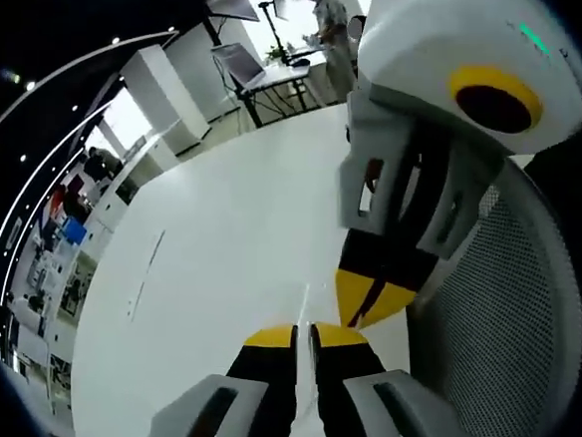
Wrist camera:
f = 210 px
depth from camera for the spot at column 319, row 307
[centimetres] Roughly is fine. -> about 26 cm
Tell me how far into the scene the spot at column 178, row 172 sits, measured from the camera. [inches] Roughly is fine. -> about 33 in
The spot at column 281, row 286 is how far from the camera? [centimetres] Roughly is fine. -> about 30 cm
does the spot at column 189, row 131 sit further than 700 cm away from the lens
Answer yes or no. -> no
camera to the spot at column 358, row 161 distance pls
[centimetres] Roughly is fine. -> about 9 cm
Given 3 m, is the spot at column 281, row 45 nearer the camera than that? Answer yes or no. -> yes
